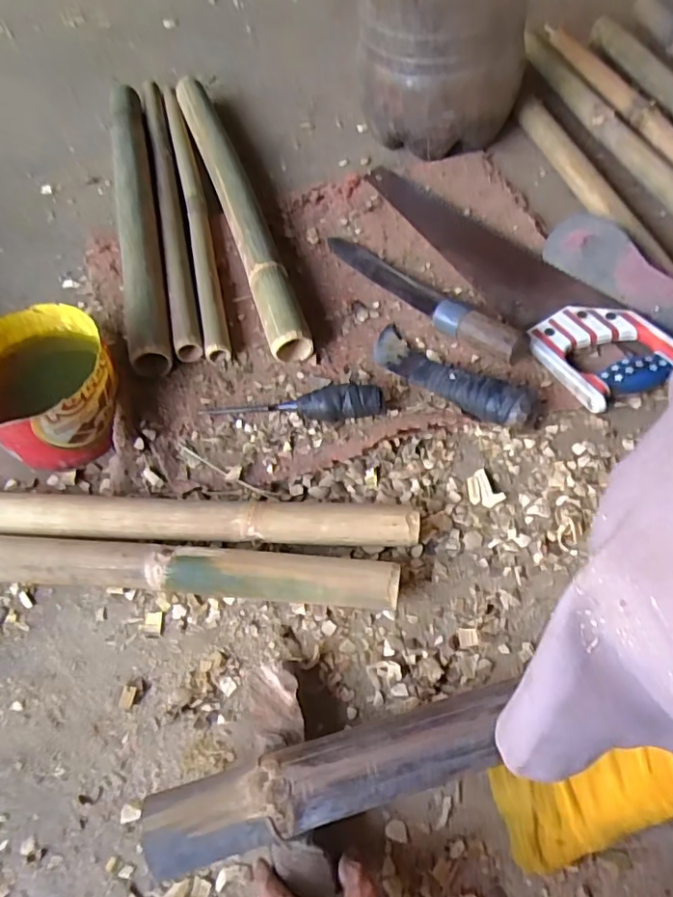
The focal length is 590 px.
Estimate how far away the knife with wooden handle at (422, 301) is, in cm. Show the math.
Endpoints: (330, 250), (524, 355)
Real size ≈ 27.0 cm
Apparent size = √((524 − 330)² + (355 − 250)²) = 221 px
Depth = focal length × real size ÷ apparent size = 590 × 27.0 ÷ 221 = 72.1 cm
